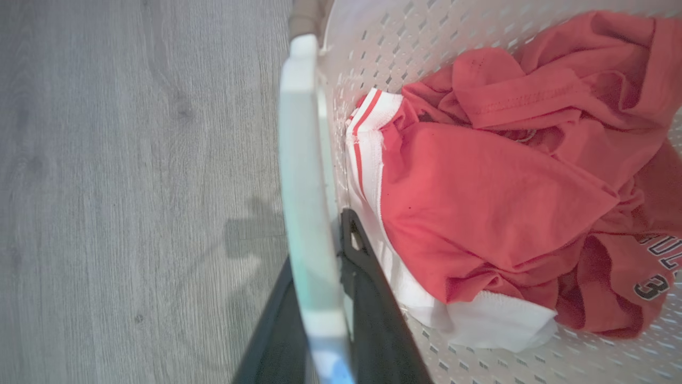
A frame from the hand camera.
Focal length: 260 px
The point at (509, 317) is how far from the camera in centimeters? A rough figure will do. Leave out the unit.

16

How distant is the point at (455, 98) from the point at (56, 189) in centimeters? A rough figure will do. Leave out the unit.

46

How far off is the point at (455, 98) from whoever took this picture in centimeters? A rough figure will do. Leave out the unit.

17

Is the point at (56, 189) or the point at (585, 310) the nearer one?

point at (585, 310)

